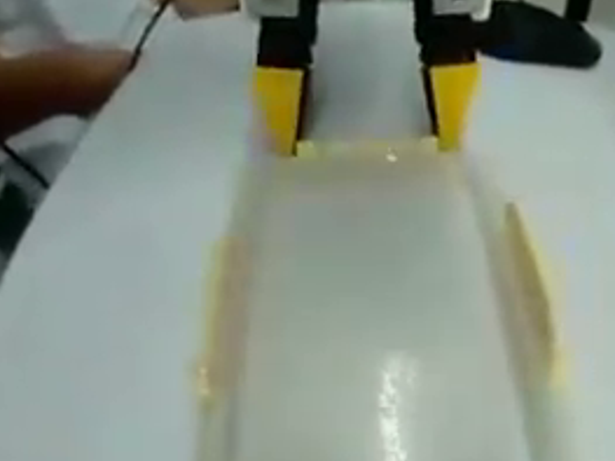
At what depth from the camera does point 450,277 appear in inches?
6.58

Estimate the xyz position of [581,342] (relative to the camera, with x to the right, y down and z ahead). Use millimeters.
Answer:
(97, 36, 153)

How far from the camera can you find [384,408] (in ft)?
0.440

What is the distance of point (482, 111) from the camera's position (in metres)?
0.268

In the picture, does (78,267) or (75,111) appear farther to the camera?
(75,111)

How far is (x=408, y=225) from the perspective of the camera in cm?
18.7

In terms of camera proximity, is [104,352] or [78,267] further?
[78,267]

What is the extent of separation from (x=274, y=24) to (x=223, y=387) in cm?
14.3

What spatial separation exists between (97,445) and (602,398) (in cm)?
17.3

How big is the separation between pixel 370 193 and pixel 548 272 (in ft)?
0.257

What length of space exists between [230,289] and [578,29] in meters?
0.320

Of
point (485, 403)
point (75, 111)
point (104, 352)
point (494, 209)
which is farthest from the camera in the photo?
point (75, 111)

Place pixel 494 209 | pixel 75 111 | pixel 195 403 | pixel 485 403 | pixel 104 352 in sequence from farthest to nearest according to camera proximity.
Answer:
pixel 75 111 → pixel 494 209 → pixel 104 352 → pixel 195 403 → pixel 485 403

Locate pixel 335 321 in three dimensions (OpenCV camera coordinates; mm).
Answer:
(9, 29, 158)

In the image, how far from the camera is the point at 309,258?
17.9cm

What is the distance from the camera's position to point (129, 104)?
0.319 metres

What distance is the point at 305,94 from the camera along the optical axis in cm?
22.0

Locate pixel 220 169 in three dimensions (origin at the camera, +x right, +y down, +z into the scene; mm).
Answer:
(-43, -31, 244)

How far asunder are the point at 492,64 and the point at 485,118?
81 millimetres

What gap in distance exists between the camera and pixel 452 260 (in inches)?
6.80

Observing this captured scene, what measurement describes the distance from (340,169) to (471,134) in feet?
0.267

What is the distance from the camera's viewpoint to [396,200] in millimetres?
200

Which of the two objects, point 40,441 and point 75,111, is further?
point 75,111
